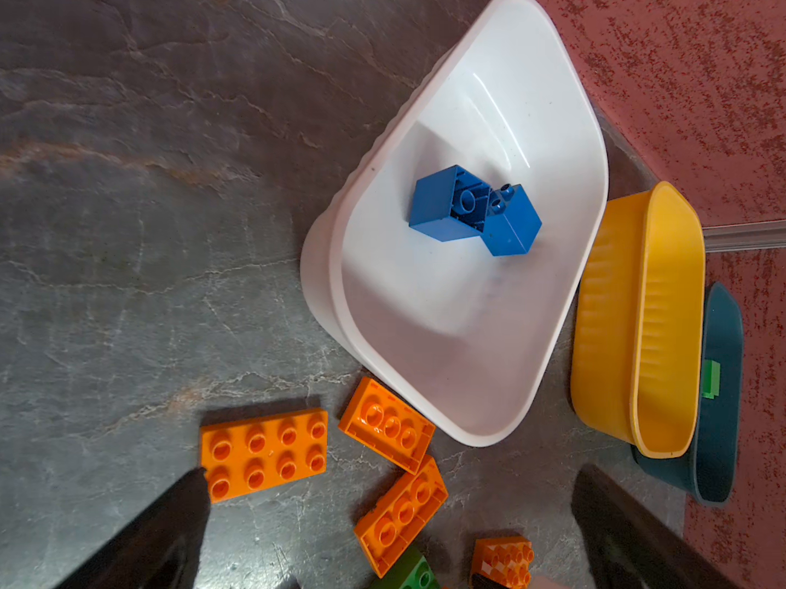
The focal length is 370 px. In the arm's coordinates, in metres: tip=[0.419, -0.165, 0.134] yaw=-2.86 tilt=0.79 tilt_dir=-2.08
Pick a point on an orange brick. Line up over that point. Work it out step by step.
Orange brick: at (259, 453)
Spot straight below the gripper: (249, 394)
Offset right in the image ≈ 0.001 m
Offset up in the image ≈ -0.024 m
Image right, in the arm's axes = (cos(yaw), sin(yaw)) = (cos(-2.86), sin(-2.86)) = (-0.961, -0.278)
Image up, in the arm's axes = (-sin(yaw), cos(yaw)) = (0.278, -0.961)
Move = offset right × image right + offset up × image up = 0.001 × (-0.961, -0.278) + (-0.024) × (0.278, -0.961) = (-0.008, 0.023) m
Target = tip + move = (0.419, -0.165) + (-0.008, 0.023) = (0.411, -0.142) m
Length of the move = √((-0.008)² + 0.023²) = 0.024 m
Lined up before moving (within 0.02 m)? 0.024 ≥ 0.02, so no
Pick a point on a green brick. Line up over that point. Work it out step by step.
Green brick: at (415, 576)
Spot straight below the gripper: (249, 394)
Offset right in the image ≈ 0.097 m
Offset up in the image ≈ -0.115 m
Image right, in the arm's axes = (cos(yaw), sin(yaw)) = (cos(-2.86), sin(-2.86)) = (-0.961, -0.278)
Image up, in the arm's axes = (-sin(yaw), cos(yaw)) = (0.278, -0.961)
Move = offset right × image right + offset up × image up = 0.097 × (-0.961, -0.278) + (-0.115) × (0.278, -0.961) = (-0.125, 0.084) m
Target = tip + move = (0.419, -0.165) + (-0.125, 0.084) = (0.294, -0.081) m
Length of the move = √((-0.125)² + 0.084²) = 0.151 m
Lined up before moving (within 0.02 m)? 0.151 ≥ 0.02, so no
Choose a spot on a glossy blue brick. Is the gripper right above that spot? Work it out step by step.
Glossy blue brick: at (514, 223)
Spot straight below the gripper: (249, 394)
Offset right in the image ≈ 0.174 m
Offset up in the image ≈ 0.097 m
Image right, in the arm's axes = (cos(yaw), sin(yaw)) = (cos(-2.86), sin(-2.86)) = (-0.961, -0.278)
Image up, in the arm's axes = (-sin(yaw), cos(yaw)) = (0.278, -0.961)
Move = offset right × image right + offset up × image up = 0.174 × (-0.961, -0.278) + 0.097 × (0.278, -0.961) = (-0.140, -0.142) m
Target = tip + move = (0.419, -0.165) + (-0.140, -0.142) = (0.279, -0.307) m
Length of the move = √((-0.140)² + (-0.142)²) = 0.199 m
Lined up (within 0.02 m)? 0.199 ≥ 0.02, so no
